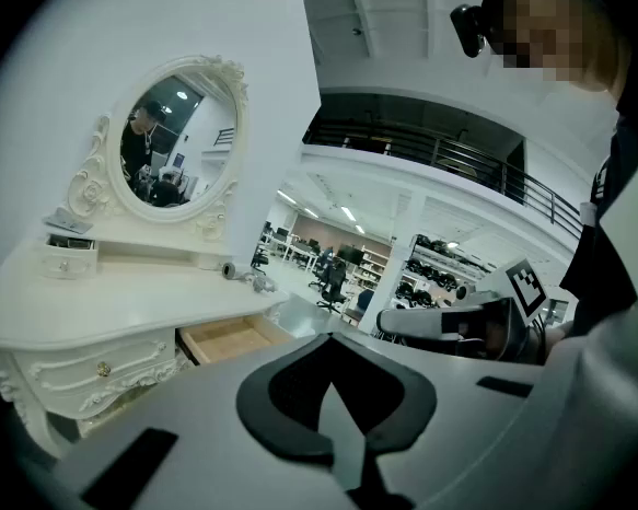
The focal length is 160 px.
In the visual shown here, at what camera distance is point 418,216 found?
231.5 centimetres

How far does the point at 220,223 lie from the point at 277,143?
574 millimetres

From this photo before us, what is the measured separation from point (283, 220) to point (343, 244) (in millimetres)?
2090

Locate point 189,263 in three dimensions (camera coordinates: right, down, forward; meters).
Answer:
(-0.564, 0.036, 0.622)

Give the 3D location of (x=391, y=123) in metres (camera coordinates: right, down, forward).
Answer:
(1.871, -3.495, 3.441)

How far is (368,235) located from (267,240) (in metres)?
3.285

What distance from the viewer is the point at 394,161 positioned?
2.406 m

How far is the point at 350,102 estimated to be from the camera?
3.332 meters

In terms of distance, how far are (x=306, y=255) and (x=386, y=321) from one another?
5017mm

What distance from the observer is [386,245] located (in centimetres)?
515.2

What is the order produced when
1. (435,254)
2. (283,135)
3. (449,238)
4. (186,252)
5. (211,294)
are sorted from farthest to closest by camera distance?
(449,238)
(435,254)
(283,135)
(186,252)
(211,294)

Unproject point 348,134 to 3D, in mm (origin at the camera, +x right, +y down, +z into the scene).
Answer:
(639, -2711, 3174)

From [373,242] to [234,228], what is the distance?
4925 mm

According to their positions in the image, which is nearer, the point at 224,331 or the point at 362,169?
the point at 224,331

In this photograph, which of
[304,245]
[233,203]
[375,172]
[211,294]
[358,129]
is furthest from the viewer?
[304,245]

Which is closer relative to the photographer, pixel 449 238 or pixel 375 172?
pixel 375 172

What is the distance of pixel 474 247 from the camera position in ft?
10.110

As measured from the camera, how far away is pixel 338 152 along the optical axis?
110.40 inches

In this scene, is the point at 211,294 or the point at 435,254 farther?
the point at 435,254

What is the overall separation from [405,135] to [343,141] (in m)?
1.331

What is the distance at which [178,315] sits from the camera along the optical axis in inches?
13.04

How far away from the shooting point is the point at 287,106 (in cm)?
78.1

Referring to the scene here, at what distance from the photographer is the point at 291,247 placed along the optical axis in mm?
5165
